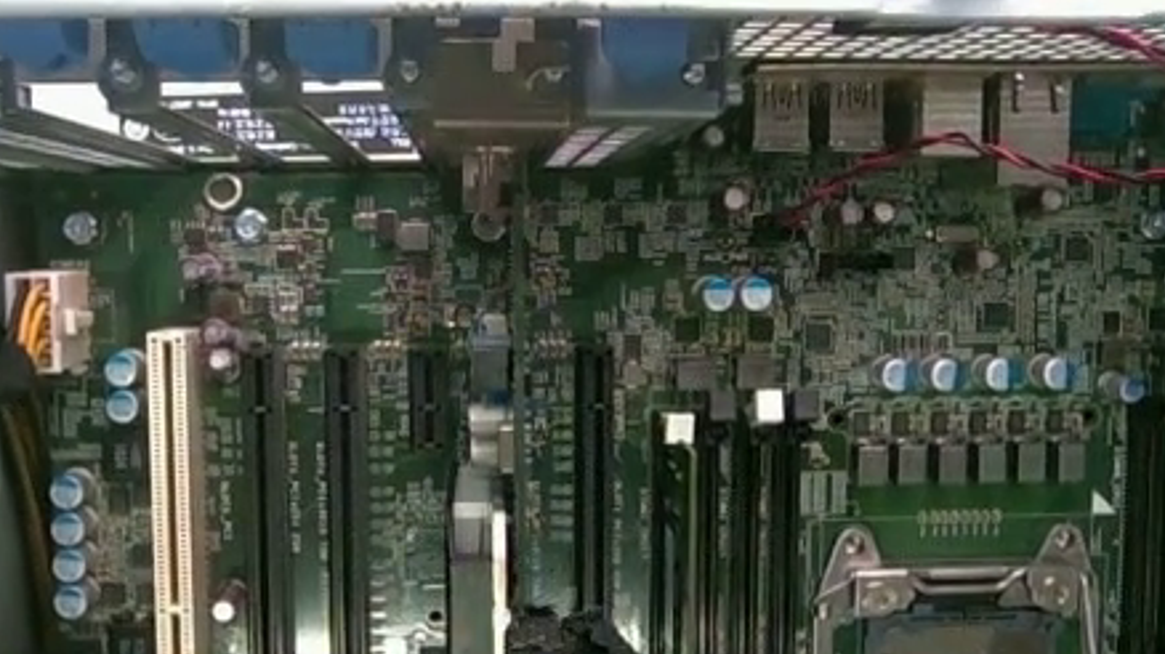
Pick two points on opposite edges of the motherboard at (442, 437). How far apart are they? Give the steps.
Physical span ≈ 27.4 cm
Edges: (51, 428), (1125, 454)
Span in pixels = √((1125 − 51)² + (454 − 428)²) = 1074 px
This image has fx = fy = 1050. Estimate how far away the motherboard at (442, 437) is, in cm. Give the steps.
Depth = focal length × physical span ÷ span in pixels = 1050 × 27.4 ÷ 1074 = 26.8 cm
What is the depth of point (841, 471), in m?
0.267
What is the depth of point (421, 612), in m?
0.266
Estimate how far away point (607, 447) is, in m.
0.262
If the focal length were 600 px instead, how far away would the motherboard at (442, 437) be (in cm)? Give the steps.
Depth = focal length × physical span ÷ span in pixels = 600 × 27.4 ÷ 1074 = 15.3 cm
